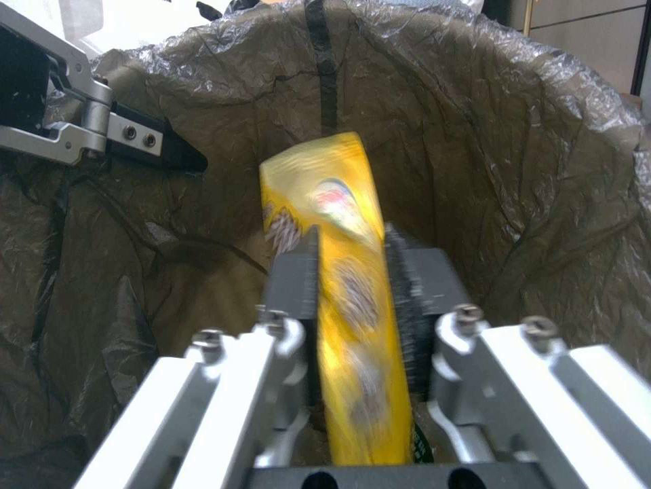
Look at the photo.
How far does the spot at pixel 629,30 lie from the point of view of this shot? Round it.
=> About 89 centimetres.
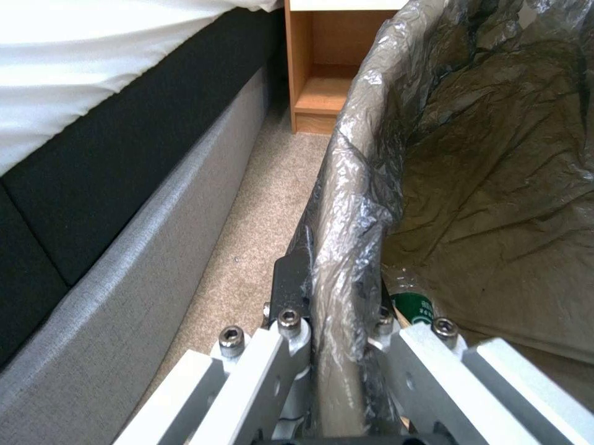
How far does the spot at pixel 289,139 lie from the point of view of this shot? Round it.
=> About 92 centimetres.
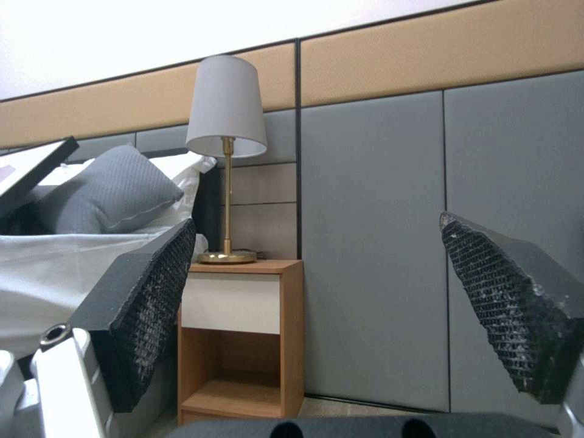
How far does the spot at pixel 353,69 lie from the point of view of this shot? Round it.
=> About 111 centimetres.
